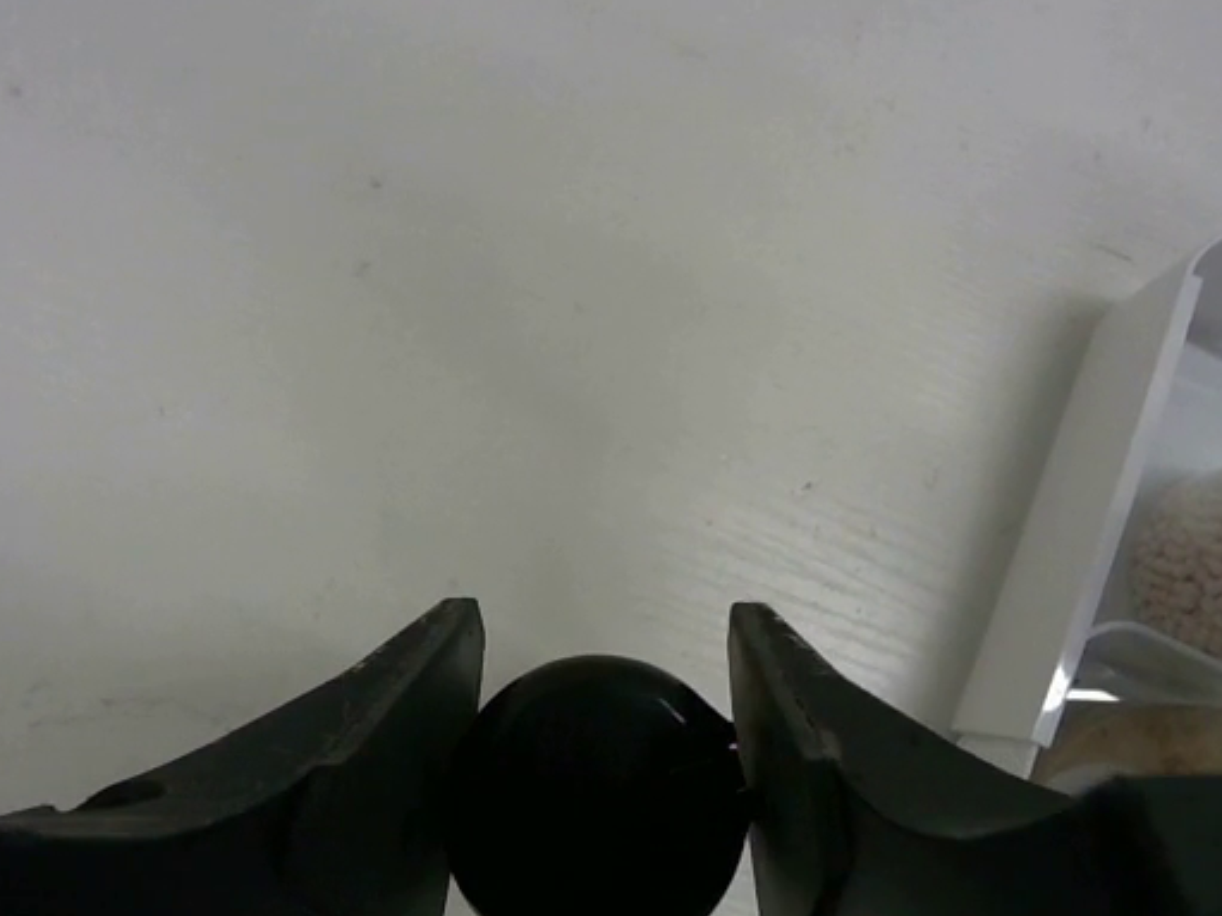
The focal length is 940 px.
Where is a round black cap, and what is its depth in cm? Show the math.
Pixel: (596, 814)
Opposite edges: (462, 746), (729, 879)
Size in the image = sqrt((729 - 462)^2 + (879 - 746)^2) = 298 px
Real size: about 3.9 cm
Distance = focal length * real size / size in the image = 940 * 3.9 / 298 = 12.3 cm
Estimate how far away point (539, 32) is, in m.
0.26
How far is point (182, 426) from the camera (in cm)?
23.3
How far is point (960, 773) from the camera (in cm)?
7.7
